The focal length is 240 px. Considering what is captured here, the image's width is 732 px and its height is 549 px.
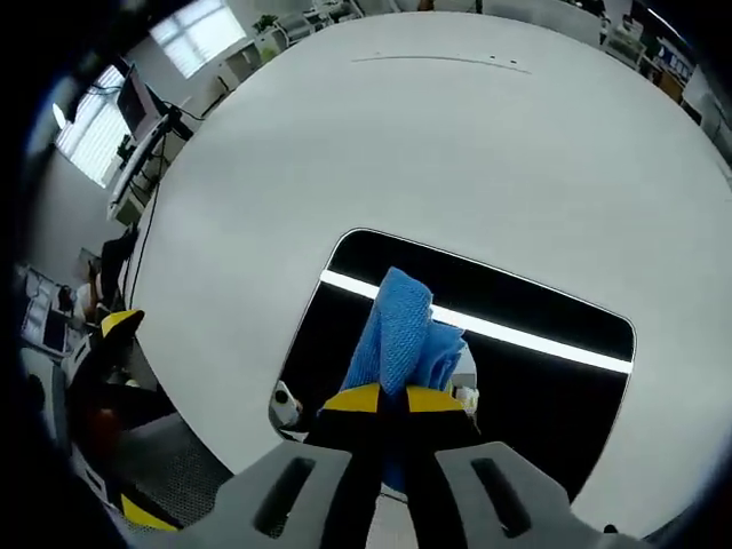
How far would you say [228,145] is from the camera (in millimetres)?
308

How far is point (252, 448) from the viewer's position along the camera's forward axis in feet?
0.47

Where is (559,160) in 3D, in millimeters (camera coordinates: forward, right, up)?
(166, 178, 116)

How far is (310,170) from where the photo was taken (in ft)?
0.73

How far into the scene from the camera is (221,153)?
1.001 feet

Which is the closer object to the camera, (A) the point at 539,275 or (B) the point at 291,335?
(A) the point at 539,275

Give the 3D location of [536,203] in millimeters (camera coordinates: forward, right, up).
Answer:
(158, 128, 61)

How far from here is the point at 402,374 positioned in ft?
0.34

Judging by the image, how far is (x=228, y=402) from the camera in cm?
16.3

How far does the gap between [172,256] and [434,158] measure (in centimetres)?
36.3

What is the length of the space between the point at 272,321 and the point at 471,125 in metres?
0.27

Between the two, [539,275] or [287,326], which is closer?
[539,275]

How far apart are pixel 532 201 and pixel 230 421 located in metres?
0.32

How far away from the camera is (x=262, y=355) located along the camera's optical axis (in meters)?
0.17

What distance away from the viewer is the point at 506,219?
16.0 centimetres

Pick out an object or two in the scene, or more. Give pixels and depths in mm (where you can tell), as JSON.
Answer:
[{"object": "blue cleaning cloth", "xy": [395, 332], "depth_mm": 107}, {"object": "mirror", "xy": [538, 378]}]

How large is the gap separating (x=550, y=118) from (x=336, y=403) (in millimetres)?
347

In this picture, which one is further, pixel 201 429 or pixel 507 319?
pixel 201 429
